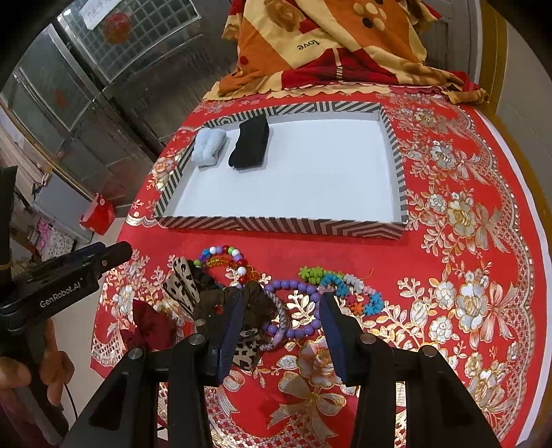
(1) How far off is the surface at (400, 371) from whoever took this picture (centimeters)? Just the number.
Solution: 6.2
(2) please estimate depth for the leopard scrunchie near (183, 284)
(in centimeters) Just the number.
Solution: 21.6
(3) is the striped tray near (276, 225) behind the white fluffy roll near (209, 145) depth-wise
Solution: no
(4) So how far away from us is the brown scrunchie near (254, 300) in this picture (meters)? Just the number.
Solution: 0.191
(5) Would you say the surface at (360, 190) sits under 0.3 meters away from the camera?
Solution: yes
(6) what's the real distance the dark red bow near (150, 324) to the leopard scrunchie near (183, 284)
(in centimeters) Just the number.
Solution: 8.2
